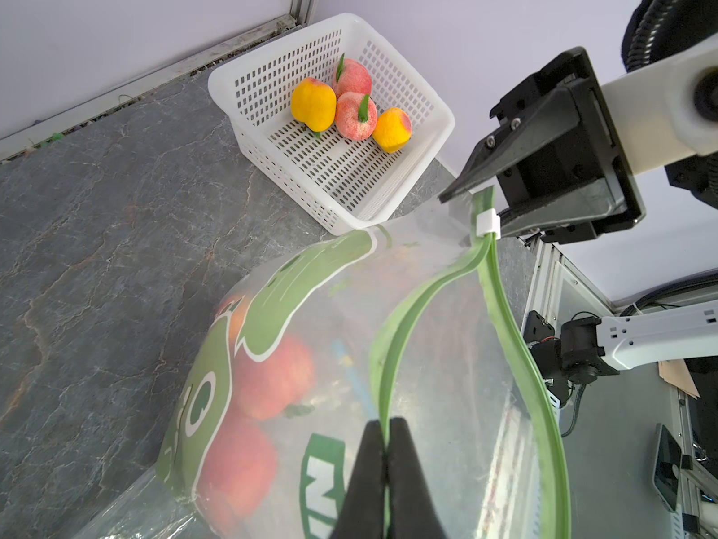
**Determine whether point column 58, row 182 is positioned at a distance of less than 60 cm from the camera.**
yep

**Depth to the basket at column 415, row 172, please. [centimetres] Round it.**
45 cm

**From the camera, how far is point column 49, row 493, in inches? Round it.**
11 in

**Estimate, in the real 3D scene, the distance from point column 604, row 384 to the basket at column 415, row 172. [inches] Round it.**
24 in

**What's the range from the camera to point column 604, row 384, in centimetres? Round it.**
63 cm

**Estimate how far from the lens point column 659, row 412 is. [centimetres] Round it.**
68 cm

